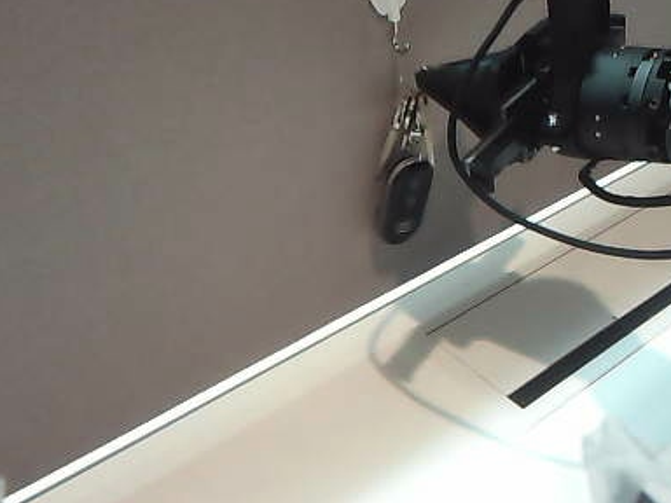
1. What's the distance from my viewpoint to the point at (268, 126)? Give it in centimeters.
Depth: 44.7 centimeters.
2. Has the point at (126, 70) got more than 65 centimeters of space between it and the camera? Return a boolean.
false
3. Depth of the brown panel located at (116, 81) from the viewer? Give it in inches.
14.9 inches, roughly.
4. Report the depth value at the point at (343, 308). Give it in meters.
About 0.568 meters from the camera.
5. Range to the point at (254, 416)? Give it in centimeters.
Close to 52.9 centimeters.
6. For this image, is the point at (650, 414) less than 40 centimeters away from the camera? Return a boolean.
false
